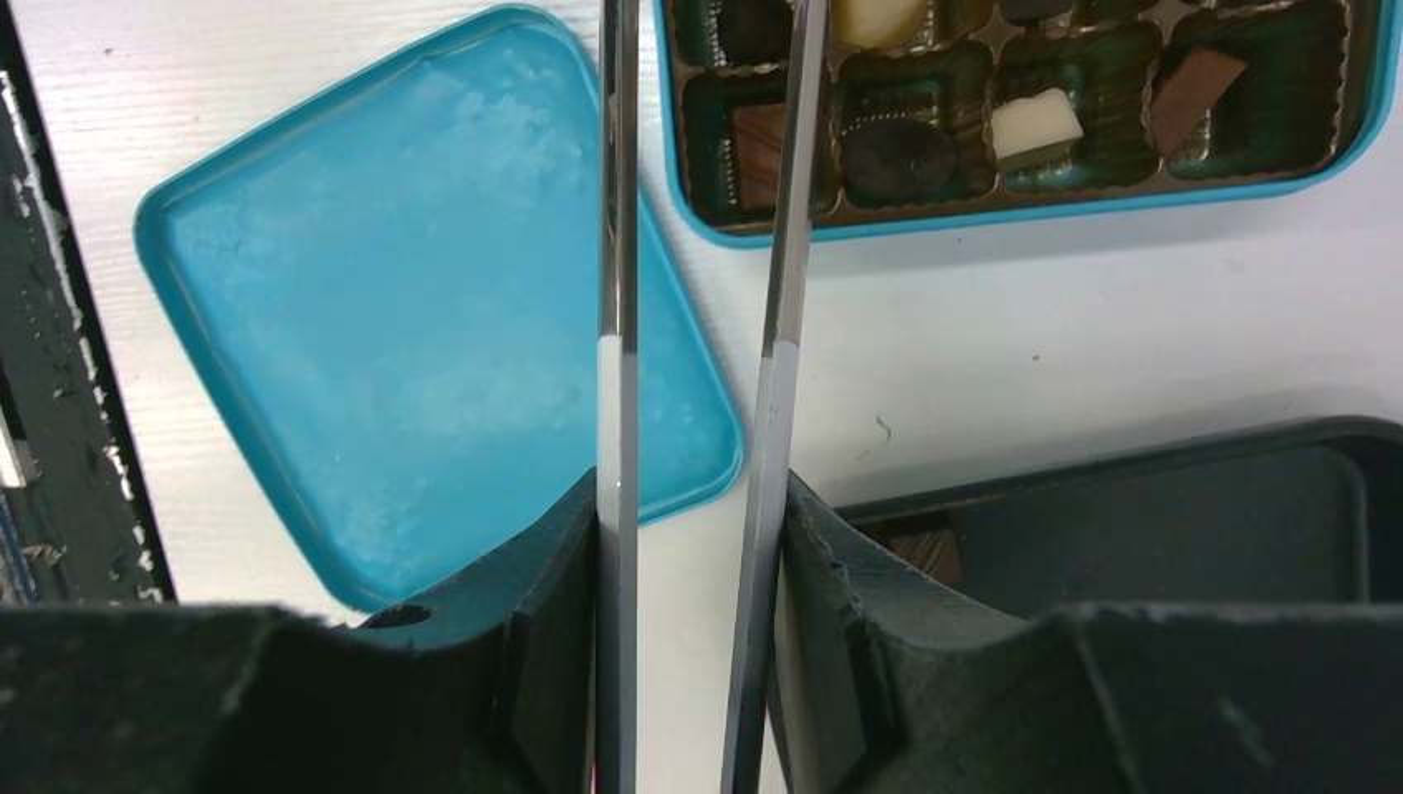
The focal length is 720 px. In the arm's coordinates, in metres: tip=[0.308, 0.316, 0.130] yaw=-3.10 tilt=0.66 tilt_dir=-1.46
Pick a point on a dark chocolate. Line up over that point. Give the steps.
Dark chocolate: at (899, 153)
Going straight down, the gripper lands at: (712, 374)
Gap right in the image ≈ 0.059 m
Gap up in the image ≈ 0.075 m
Image right, in the arm's axes = (cos(yaw), sin(yaw)) = (cos(-3.10), sin(-3.10)) = (-0.999, -0.042)
Image up, in the arm's axes = (-sin(yaw), cos(yaw)) = (0.042, -0.999)
Move = gap right × image right + gap up × image up = 0.059 × (-0.999, -0.042) + 0.075 × (0.042, -0.999) = (-0.056, -0.077) m
Goal = tip + move = (0.308, 0.316) + (-0.056, -0.077) = (0.252, 0.239) m
Distance to move = √((-0.056)² + (-0.077)²) = 0.095 m
Lined up to begin with (within 0.02 m)? 0.095 ≥ 0.02, so no
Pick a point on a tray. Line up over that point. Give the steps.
Tray: at (368, 252)
Going straight down, the gripper lands at: (712, 374)
Gap right in the image ≈ -0.128 m
Gap up in the image ≈ 0.043 m
Image right, in the arm's axes = (cos(yaw), sin(yaw)) = (cos(-3.10), sin(-3.10)) = (-0.999, -0.042)
Image up, in the arm's axes = (-sin(yaw), cos(yaw)) = (0.042, -0.999)
Move = gap right × image right + gap up × image up = -0.128 × (-0.999, -0.042) + 0.043 × (0.042, -0.999) = (0.130, -0.038) m
Goal = tip + move = (0.308, 0.316) + (0.130, -0.038) = (0.438, 0.278) m
Distance to move = √(0.130² + (-0.038)²) = 0.135 m
Lined up to begin with (within 0.02 m)? 0.135 ≥ 0.02, so no
